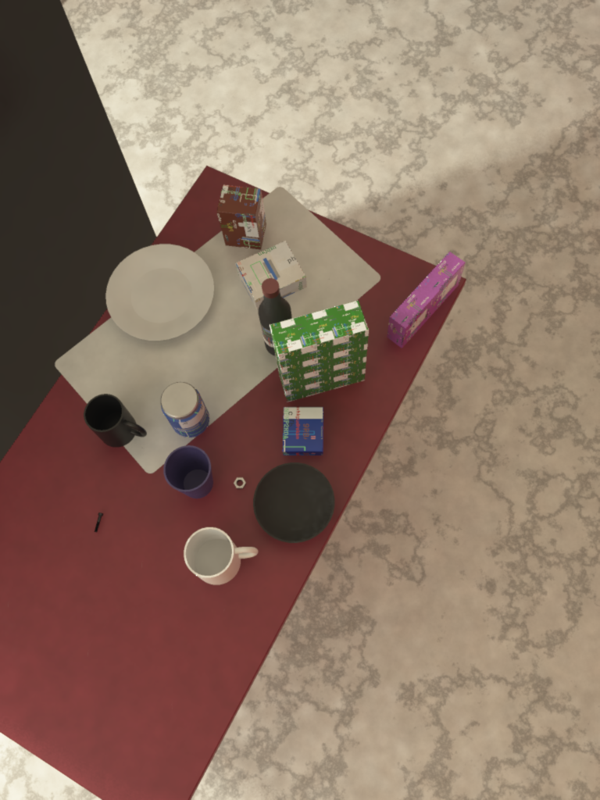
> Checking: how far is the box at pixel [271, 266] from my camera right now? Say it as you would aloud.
One hundred fifty-two centimetres.
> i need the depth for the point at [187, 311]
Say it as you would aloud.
One hundred fifty-three centimetres.
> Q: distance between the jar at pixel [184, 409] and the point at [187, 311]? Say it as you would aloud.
Twenty-eight centimetres.
